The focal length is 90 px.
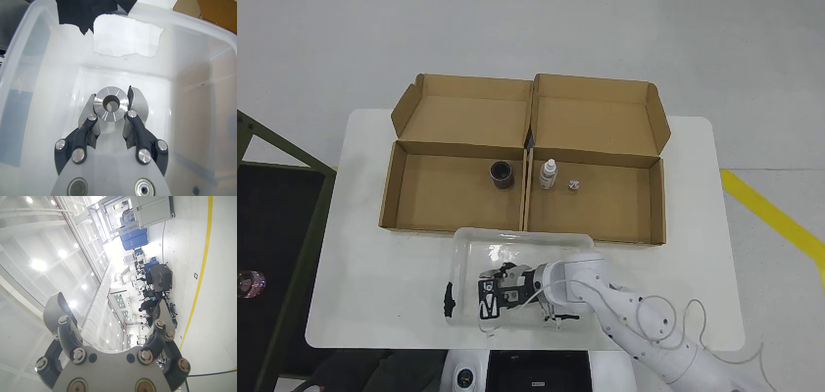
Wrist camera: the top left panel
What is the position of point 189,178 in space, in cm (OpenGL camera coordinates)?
(9.3, -10.5, -9.6)

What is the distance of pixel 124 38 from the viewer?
0.309 ft

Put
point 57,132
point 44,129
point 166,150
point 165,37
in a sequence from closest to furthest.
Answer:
1. point 166,150
2. point 165,37
3. point 44,129
4. point 57,132

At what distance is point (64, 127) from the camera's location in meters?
0.138

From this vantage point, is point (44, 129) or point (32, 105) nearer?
point (32, 105)

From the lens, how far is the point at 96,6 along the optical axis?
6.8cm

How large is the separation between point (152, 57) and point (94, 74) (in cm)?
9.8

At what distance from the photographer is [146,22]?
7.4 cm

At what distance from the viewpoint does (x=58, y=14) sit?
0.076 meters

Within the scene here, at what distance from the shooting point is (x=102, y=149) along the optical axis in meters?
0.138

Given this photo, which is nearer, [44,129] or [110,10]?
[110,10]

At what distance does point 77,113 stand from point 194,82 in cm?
18.2

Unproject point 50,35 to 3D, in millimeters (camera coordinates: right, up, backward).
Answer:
(-66, 60, -85)

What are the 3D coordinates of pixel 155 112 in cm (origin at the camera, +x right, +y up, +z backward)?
(7.0, -3.2, -15.2)

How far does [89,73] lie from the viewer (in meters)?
0.158

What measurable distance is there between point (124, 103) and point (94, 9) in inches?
3.70

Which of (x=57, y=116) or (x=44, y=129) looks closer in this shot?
(x=44, y=129)

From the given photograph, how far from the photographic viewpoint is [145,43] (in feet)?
0.316

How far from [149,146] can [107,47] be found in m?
0.115

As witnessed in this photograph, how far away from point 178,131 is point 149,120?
0.148 ft

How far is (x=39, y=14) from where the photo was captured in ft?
0.217

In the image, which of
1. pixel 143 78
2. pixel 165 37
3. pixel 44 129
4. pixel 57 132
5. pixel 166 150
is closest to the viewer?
pixel 166 150

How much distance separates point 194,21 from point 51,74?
155 millimetres
